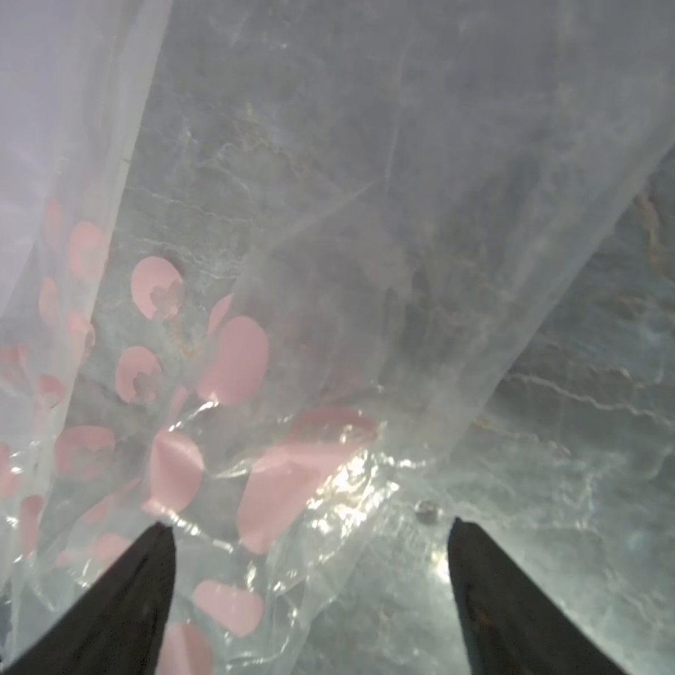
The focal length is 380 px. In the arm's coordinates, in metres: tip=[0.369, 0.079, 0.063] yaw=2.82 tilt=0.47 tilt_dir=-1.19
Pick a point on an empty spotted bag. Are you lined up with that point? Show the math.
Empty spotted bag: at (284, 234)
Spot straight below the gripper: (347, 456)
Offset right in the image ≈ -0.024 m
Offset up in the image ≈ 0.079 m
Image right, in the arm's axes = (cos(yaw), sin(yaw)) = (cos(2.82), sin(2.82)) = (-0.949, 0.316)
Image up, in the arm's axes = (-sin(yaw), cos(yaw)) = (-0.316, -0.949)
Move = offset right × image right + offset up × image up = -0.024 × (-0.949, 0.316) + 0.079 × (-0.316, -0.949) = (-0.002, -0.083) m
New position = tip + move = (0.369, 0.079) + (-0.002, -0.083) = (0.367, -0.004) m
Distance to move = √((-0.002)² + (-0.083)²) = 0.083 m
Lined up (within 0.02 m)? 0.083 ≥ 0.02, so no
